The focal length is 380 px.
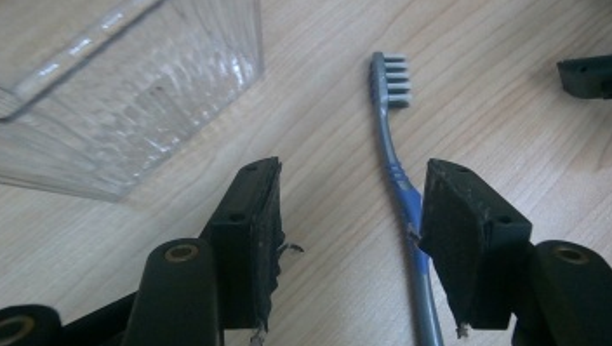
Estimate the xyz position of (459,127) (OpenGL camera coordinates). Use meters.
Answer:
(0.077, 0.022, -0.185)

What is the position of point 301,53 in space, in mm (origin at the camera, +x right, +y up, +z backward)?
(-2, 61, -192)

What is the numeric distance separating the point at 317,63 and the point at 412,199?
0.271 feet

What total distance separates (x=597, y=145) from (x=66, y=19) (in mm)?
272

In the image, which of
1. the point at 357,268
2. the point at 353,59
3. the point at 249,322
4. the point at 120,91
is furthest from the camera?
the point at 353,59

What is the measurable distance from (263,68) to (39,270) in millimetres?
136

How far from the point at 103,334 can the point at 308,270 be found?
4.36 inches

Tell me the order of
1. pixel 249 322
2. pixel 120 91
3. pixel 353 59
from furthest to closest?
pixel 353 59 > pixel 120 91 > pixel 249 322

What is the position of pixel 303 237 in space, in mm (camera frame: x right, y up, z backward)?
(-1, -29, -173)

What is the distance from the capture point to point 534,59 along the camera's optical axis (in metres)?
0.194

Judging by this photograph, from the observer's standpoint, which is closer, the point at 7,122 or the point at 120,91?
the point at 7,122

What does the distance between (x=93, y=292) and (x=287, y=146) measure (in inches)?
4.25

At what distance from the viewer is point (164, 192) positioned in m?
0.177

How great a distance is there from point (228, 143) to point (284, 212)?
4.3cm

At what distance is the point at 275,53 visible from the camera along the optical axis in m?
0.192

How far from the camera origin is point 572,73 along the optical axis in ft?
0.561

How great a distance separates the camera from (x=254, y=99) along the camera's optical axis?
186mm

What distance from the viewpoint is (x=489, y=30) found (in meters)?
0.197

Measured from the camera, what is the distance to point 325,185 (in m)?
0.178

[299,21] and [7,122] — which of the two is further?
[299,21]

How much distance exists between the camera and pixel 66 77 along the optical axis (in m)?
0.096

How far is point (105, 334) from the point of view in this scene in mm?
67

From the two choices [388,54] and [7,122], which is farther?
[388,54]
